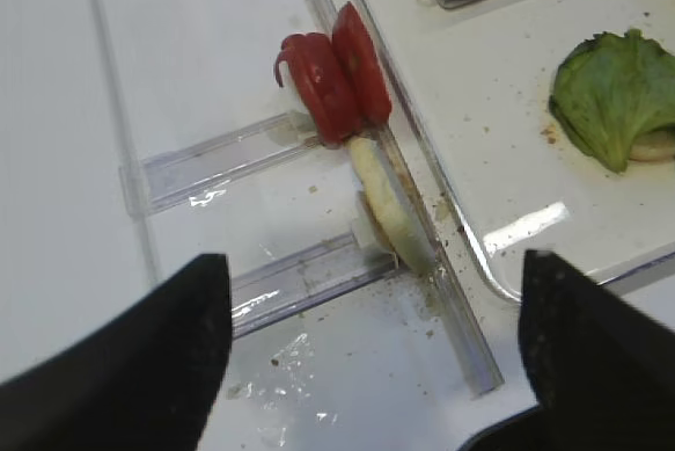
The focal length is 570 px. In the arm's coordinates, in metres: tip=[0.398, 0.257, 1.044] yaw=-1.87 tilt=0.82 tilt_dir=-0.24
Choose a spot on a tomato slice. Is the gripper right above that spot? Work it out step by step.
Tomato slice: pixel (353, 48)
Where the gripper would land: (396, 380)
Error right in the image ≈ -0.021 m
Error up in the image ≈ 0.191 m
Image right, in the arm's axes = (cos(yaw), sin(yaw)) = (cos(-1.87), sin(-1.87)) = (-0.295, -0.956)
Image up, in the arm's axes = (-sin(yaw), cos(yaw)) = (0.956, -0.295)
Move = error right × image right + error up × image up = -0.021 × (-0.295, -0.956) + 0.191 × (0.956, -0.295) = (0.189, -0.036) m
New position = tip + move = (0.398, 0.257) + (0.189, -0.036) = (0.587, 0.221) m
Length of the move = √(0.189² + (-0.036)²) = 0.192 m
Lined up (within 0.02 m)? 0.192 ≥ 0.02, so no
